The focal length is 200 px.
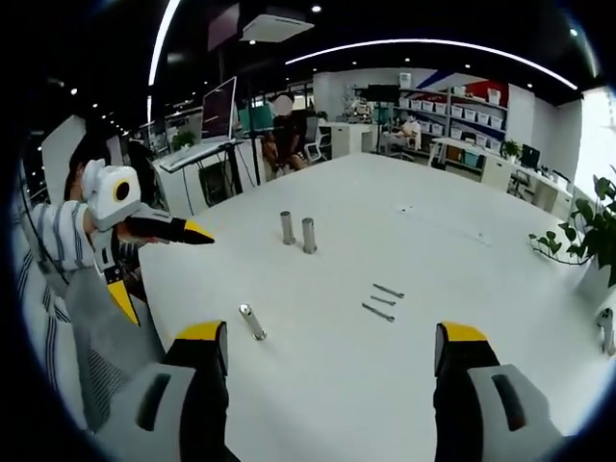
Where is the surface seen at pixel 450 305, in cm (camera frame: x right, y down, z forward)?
(19.9, 10.8, 25.6)

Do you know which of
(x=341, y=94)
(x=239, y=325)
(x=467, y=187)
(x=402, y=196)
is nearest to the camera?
(x=239, y=325)

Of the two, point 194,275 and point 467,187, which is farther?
point 467,187

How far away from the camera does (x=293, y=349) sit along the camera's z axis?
222 mm

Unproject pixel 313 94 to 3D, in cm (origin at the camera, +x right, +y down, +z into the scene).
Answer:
(-23.6, -411.8, 495.4)

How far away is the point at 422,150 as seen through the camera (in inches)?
159.72

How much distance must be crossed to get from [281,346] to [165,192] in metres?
2.11

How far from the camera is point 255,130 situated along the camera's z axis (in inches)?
65.72

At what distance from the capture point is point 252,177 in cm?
203.5

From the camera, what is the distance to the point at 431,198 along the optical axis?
57.2 centimetres

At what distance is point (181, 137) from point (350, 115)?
3776 mm

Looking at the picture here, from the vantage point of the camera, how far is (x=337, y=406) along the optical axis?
6.28 inches

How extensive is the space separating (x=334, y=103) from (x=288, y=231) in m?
5.95

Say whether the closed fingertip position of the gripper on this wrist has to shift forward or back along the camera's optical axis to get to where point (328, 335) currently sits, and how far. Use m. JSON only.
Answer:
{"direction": "forward", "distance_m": 0.113}

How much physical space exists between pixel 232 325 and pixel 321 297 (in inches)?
5.42

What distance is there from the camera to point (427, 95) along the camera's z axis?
12.134ft

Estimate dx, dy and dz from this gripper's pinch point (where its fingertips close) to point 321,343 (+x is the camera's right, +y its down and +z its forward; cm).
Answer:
(-0.3, 7.2, 10.4)

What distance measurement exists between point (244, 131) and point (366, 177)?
1580 millimetres

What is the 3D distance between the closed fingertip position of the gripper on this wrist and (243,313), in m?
0.12

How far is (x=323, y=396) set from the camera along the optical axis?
17.1cm

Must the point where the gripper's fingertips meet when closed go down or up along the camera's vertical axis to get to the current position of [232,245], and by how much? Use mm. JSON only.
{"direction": "up", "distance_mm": 40}

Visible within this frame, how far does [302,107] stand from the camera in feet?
16.45

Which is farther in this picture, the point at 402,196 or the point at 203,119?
the point at 203,119

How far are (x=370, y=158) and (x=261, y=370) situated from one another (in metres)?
1.04

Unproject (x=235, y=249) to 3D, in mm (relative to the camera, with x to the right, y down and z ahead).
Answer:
(-176, 29, 393)

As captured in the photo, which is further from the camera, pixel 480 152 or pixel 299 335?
pixel 480 152

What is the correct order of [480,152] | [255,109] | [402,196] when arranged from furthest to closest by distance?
[480,152]
[255,109]
[402,196]
